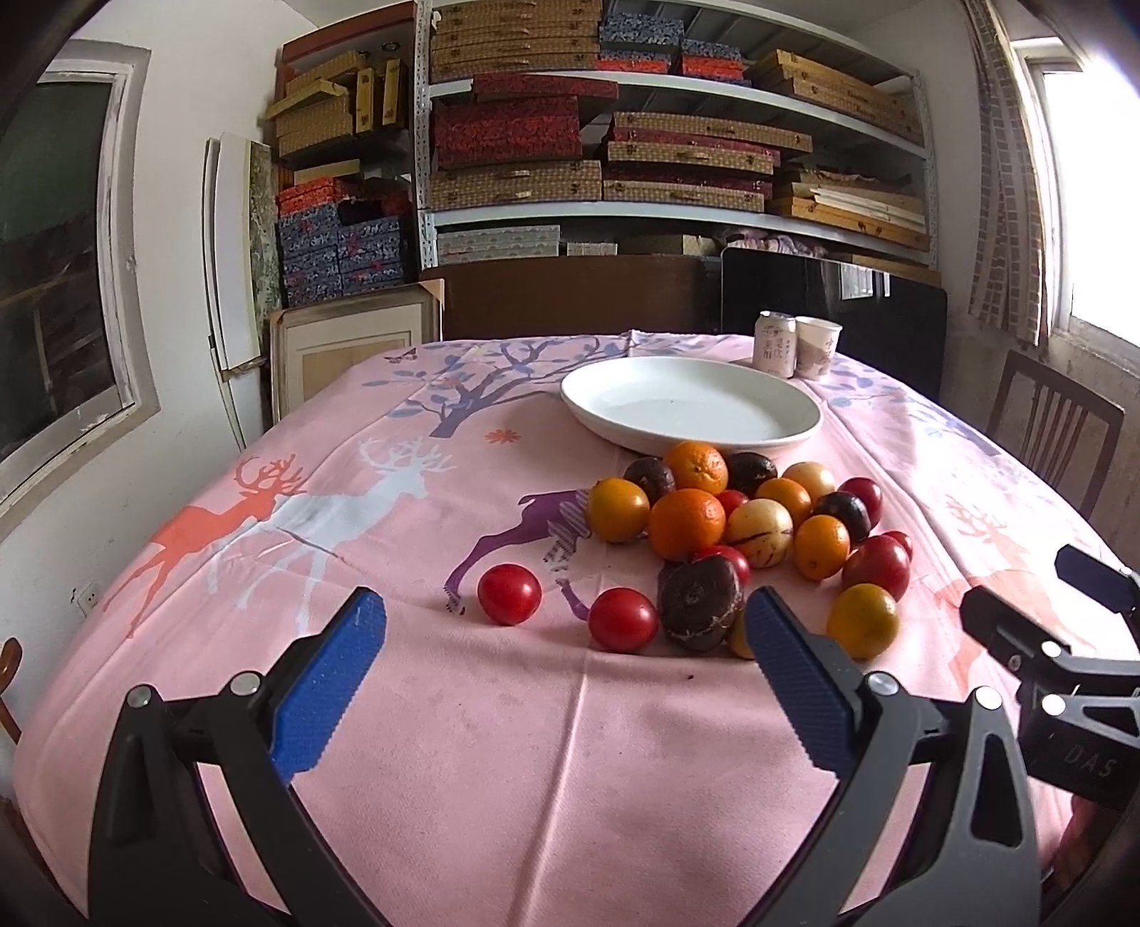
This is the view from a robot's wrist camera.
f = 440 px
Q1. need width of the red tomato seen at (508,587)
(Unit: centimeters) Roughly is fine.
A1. 3 centimeters

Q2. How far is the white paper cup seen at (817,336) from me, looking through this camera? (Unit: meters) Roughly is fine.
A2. 0.52 meters

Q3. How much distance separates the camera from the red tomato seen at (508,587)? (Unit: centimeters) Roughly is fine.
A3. 20 centimeters

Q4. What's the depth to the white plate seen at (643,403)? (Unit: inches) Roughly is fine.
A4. 18 inches

